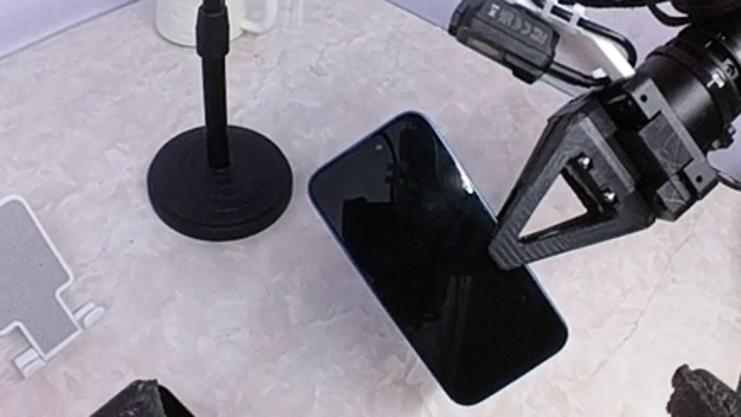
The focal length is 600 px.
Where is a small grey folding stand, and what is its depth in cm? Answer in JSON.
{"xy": [0, 256], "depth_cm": 29.2}
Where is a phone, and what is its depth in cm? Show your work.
Location: (404, 209)
Edges: (379, 300), (495, 222)
Size in the image = sqrt((495 - 379)^2 + (300 - 222)^2) = 140 px
Real size: about 6.7 cm
Depth = focal length * real size / size in the image = 600 * 6.7 / 140 = 28.7 cm
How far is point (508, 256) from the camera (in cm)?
27.5
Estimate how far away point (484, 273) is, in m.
0.278
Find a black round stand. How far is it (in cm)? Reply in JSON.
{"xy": [220, 184], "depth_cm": 41.9}
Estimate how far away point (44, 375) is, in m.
0.288
